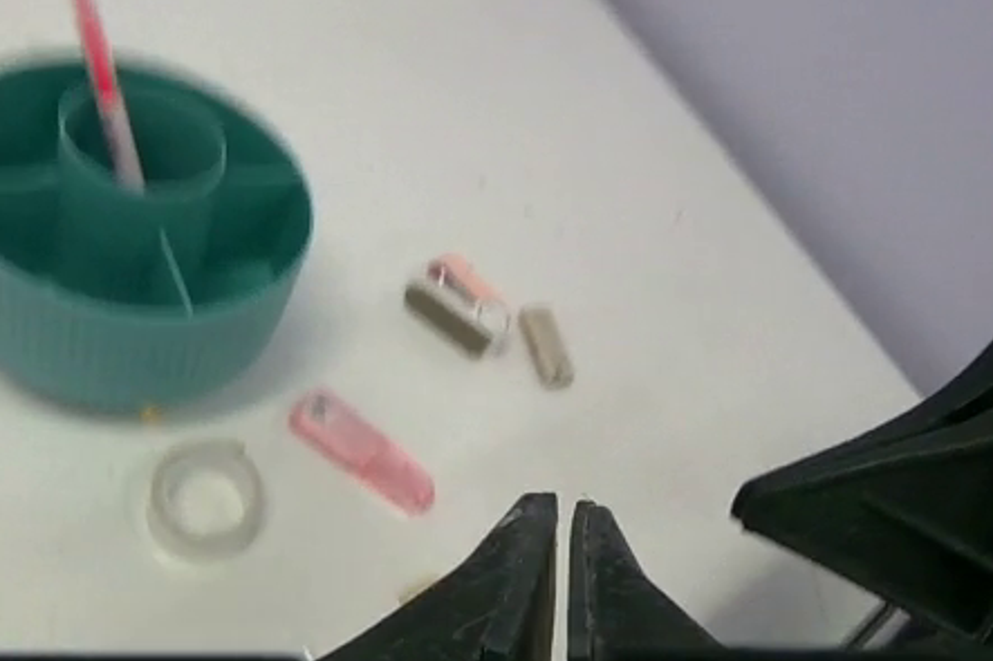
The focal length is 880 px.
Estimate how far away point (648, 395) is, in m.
0.60
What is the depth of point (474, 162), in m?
0.63
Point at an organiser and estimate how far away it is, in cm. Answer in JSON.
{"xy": [115, 328], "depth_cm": 34.3}
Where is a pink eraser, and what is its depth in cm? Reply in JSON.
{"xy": [323, 422], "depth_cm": 45.3}
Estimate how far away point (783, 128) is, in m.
0.81
